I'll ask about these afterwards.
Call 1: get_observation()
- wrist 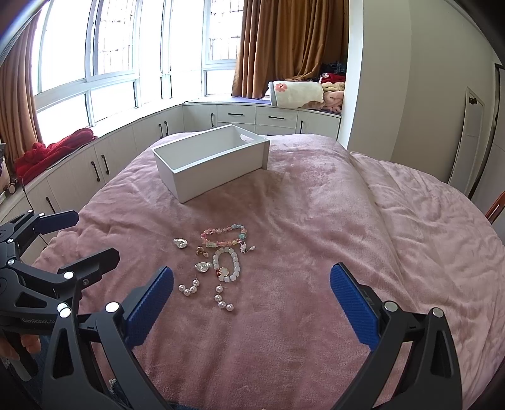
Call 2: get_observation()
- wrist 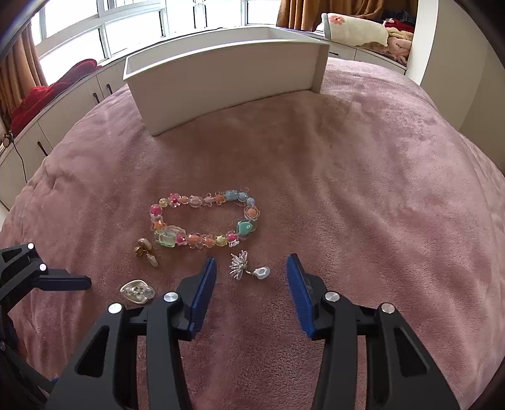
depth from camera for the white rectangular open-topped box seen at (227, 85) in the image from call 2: 213 millimetres
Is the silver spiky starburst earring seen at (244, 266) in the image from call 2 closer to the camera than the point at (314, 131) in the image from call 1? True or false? True
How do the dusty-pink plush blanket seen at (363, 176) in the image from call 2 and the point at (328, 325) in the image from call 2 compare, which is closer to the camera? The point at (328, 325) in the image from call 2
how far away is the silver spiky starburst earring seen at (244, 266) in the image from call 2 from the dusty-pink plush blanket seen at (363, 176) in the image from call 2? 134 millimetres
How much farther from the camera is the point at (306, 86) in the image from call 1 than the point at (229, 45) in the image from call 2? 1118 millimetres
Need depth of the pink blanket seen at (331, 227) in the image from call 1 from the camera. 342 millimetres
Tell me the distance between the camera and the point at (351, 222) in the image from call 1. 340 millimetres
